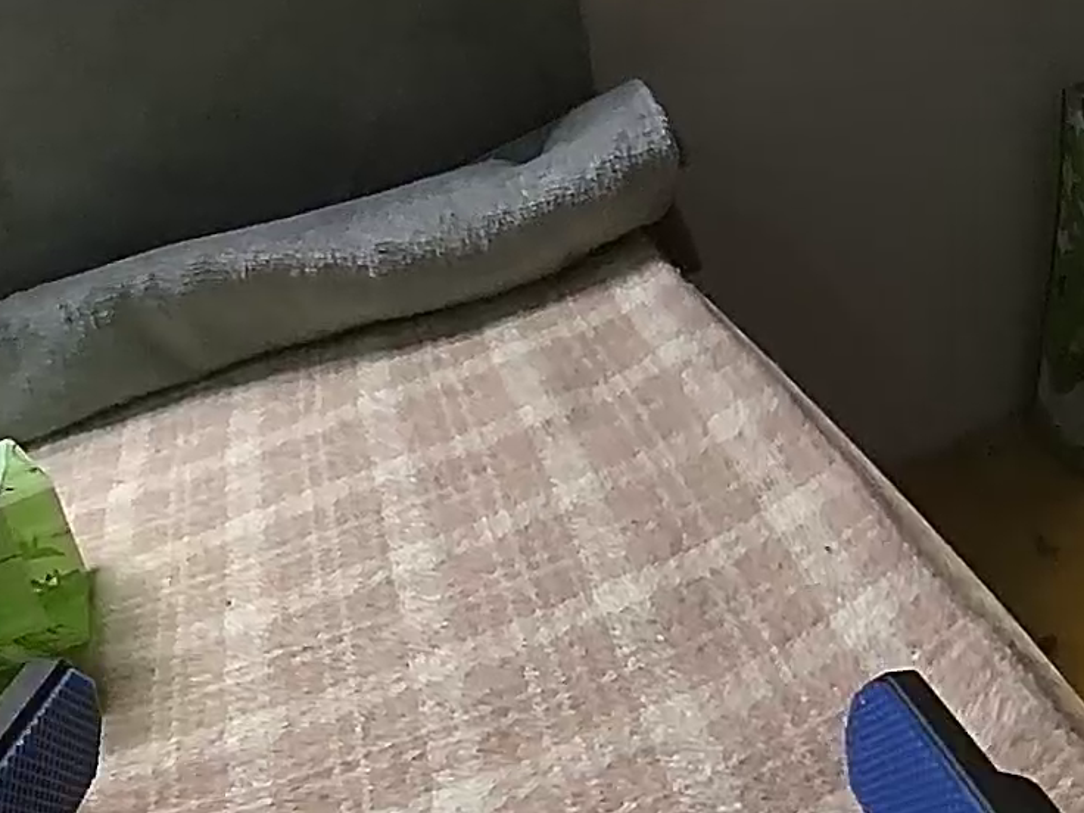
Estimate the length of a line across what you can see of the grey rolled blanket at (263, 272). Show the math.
Physical size ~ 4.8 cm
Endpoints: (248, 226), (290, 349)
Size in the image = sqrt((290 - 248)**2 + (349 - 226)**2) = 130 px
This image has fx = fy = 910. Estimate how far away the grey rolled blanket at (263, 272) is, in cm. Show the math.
Distance from the camera = focal length * physical size / size in the image = 910 * 4.8 / 130 = 33.6 cm
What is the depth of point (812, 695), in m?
0.172
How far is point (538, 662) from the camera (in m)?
0.201
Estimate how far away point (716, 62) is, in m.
0.366
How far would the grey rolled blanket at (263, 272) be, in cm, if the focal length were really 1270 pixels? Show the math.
Distance from the camera = focal length * physical size / size in the image = 1270 * 4.8 / 130 = 46.9 cm
